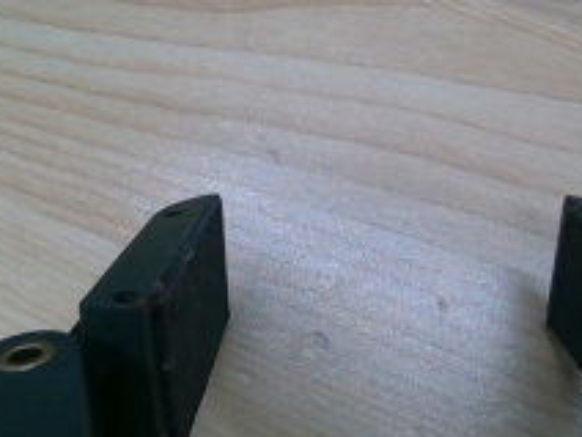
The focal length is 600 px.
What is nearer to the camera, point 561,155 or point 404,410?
point 404,410

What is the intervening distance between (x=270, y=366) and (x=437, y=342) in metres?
0.029

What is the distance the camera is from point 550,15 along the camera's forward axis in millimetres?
138

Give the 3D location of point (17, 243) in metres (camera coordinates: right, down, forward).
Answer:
(-0.051, 0.005, 0.117)

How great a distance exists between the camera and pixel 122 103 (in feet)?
0.436

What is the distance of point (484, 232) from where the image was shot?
0.111 metres

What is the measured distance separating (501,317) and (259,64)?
76mm

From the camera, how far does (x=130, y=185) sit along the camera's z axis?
0.401ft

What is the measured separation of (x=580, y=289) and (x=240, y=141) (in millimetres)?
73

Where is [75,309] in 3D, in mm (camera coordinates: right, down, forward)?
(-38, 16, 110)

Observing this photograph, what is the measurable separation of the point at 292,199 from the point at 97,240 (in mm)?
38

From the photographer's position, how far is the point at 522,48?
0.133m

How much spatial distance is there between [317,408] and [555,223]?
57 mm

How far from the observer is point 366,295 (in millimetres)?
106

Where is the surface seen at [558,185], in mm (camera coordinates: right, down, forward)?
(53, -7, 115)

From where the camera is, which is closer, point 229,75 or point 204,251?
point 204,251

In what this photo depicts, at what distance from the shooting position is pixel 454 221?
0.369 feet

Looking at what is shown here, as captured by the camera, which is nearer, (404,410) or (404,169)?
(404,410)

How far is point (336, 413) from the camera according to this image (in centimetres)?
9.7

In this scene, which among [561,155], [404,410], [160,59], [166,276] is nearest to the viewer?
[166,276]

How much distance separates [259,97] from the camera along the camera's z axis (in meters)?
0.131

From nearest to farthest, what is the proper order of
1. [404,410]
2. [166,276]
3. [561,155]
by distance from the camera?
[166,276]
[404,410]
[561,155]

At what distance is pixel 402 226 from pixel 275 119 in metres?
0.036
